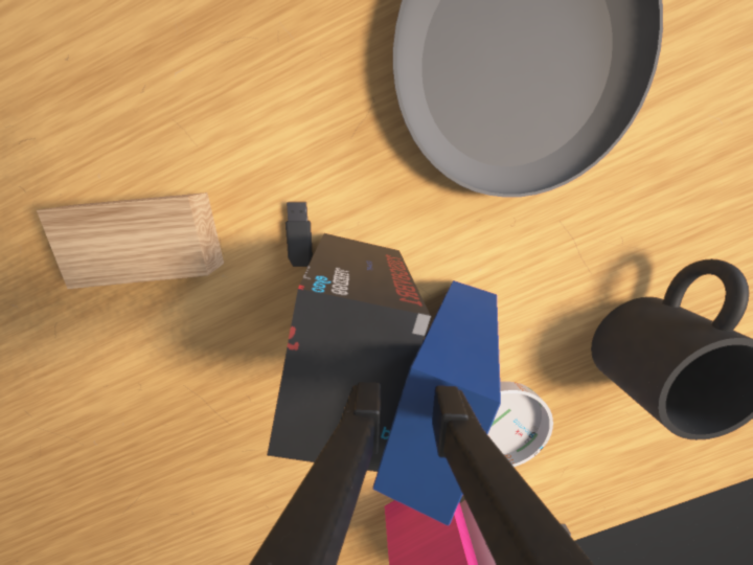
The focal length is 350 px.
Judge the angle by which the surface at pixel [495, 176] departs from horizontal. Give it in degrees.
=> 28
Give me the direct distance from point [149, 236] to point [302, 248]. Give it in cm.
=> 8.6
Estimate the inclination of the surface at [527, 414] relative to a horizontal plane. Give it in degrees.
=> 0
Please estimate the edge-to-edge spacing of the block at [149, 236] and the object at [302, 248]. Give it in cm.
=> 4.4
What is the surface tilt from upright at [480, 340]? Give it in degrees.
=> 0
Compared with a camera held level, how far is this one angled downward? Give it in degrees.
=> 71
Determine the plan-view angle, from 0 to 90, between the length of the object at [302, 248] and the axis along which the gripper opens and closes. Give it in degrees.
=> 88
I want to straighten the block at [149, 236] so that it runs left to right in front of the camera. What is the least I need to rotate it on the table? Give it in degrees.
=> 5
